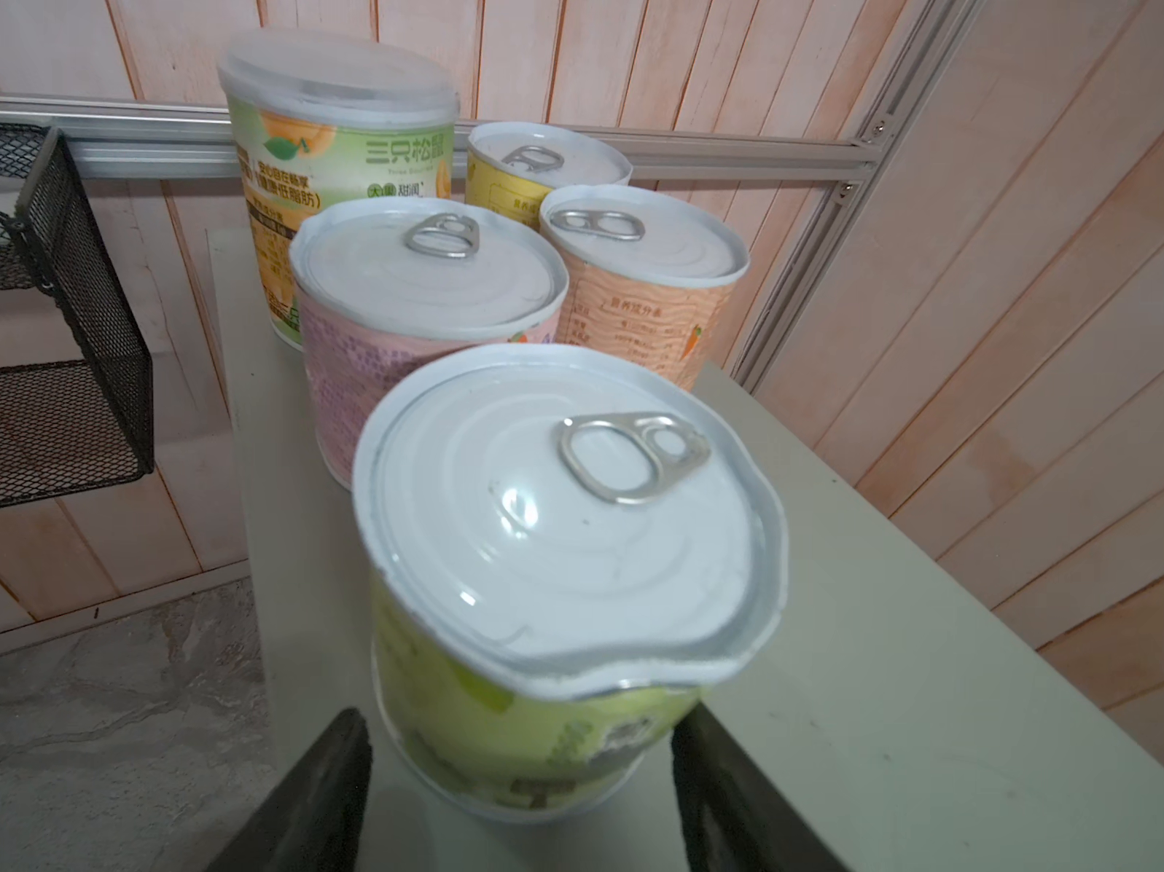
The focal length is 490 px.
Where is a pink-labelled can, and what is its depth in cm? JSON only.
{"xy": [424, 277], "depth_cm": 13.1}
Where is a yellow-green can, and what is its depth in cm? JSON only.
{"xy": [526, 159], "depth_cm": 21.1}
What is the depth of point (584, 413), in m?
0.101
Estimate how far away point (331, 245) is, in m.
0.134
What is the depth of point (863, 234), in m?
0.617
